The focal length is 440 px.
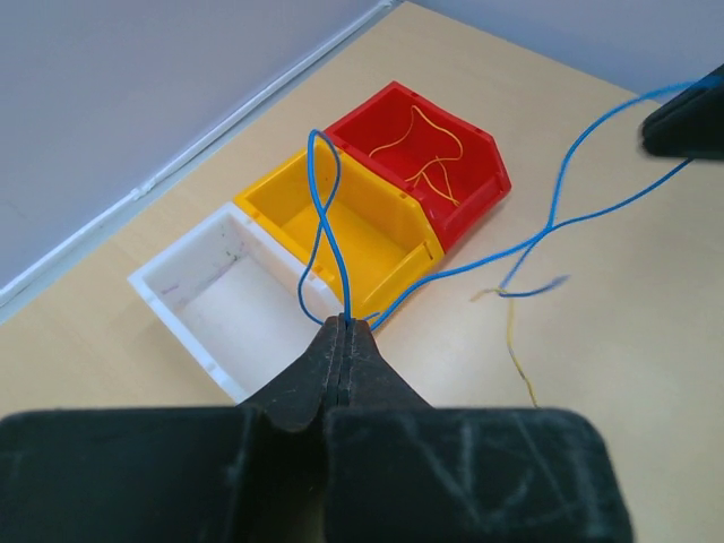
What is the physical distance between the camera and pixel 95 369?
429mm

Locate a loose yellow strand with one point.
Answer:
(509, 328)

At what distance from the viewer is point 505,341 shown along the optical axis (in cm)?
43.0

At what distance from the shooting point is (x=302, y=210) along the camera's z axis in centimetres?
51.0

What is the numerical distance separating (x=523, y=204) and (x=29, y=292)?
56.2 centimetres

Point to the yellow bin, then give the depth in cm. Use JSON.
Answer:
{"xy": [296, 190], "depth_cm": 48.0}

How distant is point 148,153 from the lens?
0.531 m

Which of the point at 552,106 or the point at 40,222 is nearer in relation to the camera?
the point at 40,222

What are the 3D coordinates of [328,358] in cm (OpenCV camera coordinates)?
(-0.9, 1.9, 10.5)

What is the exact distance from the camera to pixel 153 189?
55.1 centimetres

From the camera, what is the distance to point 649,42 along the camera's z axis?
568 mm

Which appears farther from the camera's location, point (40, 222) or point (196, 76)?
point (196, 76)

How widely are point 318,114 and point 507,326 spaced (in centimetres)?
37.2

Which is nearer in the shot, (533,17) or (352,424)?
(352,424)

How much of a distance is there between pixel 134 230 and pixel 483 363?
0.414m

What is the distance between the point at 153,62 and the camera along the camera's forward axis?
47.3cm

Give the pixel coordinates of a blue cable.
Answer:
(322, 216)

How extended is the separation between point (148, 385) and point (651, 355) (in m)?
0.481

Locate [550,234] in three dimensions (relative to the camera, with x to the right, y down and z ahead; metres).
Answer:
(0.205, -0.048, 0.489)

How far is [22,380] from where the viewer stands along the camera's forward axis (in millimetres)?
425
